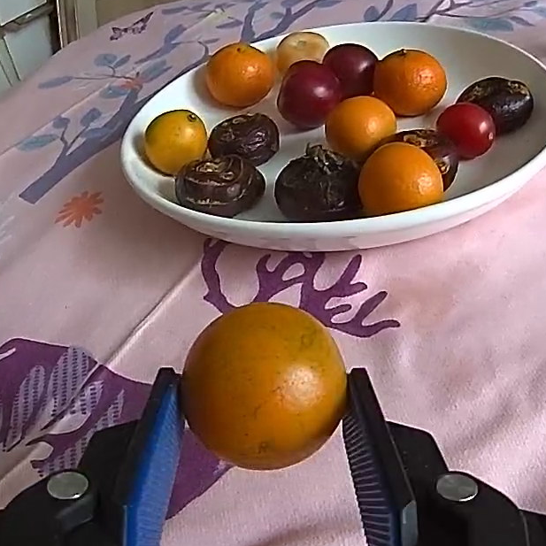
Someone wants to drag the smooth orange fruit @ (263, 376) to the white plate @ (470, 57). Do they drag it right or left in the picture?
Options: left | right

right

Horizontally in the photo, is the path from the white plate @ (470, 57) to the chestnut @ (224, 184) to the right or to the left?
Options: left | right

left

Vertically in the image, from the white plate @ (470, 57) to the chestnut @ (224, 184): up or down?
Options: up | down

down

